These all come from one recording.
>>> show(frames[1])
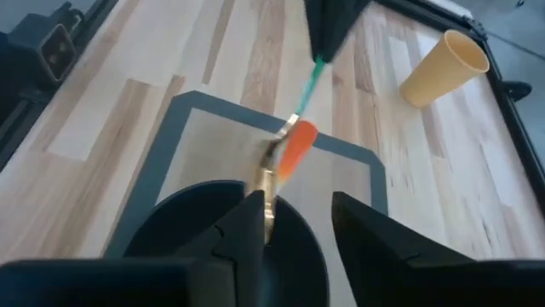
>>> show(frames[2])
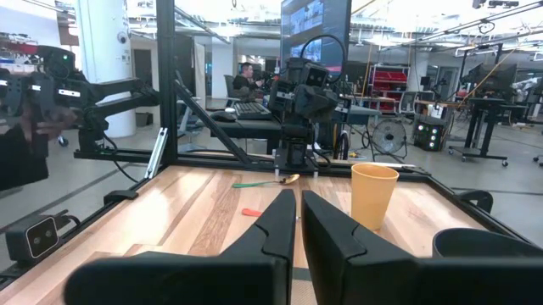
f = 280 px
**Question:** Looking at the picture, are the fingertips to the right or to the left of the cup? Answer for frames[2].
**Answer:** left

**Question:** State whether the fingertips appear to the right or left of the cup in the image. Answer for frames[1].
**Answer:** left

